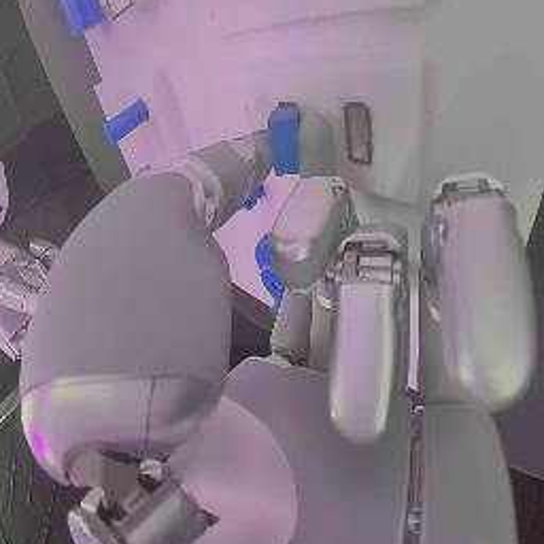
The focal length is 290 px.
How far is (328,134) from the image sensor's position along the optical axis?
0.12 metres

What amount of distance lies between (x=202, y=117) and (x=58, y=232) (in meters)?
1.23

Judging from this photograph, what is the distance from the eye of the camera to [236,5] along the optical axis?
0.345 ft

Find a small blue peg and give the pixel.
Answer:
(281, 139)

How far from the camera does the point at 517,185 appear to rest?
0.09 m

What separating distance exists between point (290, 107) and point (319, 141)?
0.02m

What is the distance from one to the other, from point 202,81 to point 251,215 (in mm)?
93

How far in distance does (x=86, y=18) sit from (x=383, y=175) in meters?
0.25

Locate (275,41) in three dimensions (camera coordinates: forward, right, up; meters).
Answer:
(0.114, 0.002, 0.084)

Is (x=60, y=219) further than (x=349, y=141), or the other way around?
(x=60, y=219)

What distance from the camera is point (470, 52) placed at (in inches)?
2.75

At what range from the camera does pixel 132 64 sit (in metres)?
0.20

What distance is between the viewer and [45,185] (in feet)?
3.02

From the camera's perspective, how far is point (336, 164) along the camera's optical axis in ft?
0.42

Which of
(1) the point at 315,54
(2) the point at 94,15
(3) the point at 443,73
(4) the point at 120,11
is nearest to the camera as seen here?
(3) the point at 443,73

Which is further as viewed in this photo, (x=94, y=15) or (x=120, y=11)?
(x=94, y=15)

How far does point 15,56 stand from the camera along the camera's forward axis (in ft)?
2.03

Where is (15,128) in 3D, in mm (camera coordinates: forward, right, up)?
(725, -920, 363)
